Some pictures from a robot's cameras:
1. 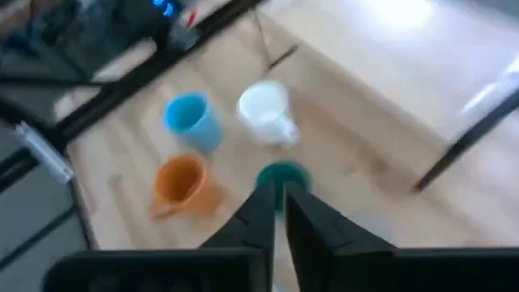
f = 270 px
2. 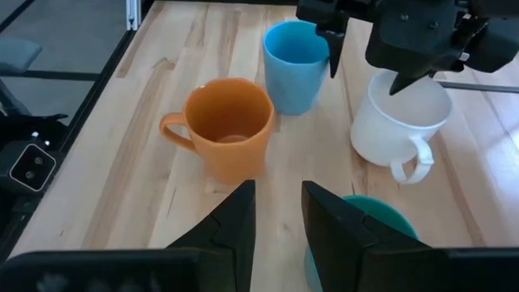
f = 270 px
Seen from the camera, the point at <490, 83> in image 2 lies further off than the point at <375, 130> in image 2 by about 142 millimeters.
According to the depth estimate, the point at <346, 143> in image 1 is 480 millimeters from the camera.
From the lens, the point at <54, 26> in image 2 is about 1846 millimeters away.
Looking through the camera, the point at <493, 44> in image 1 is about 345 millimeters away.
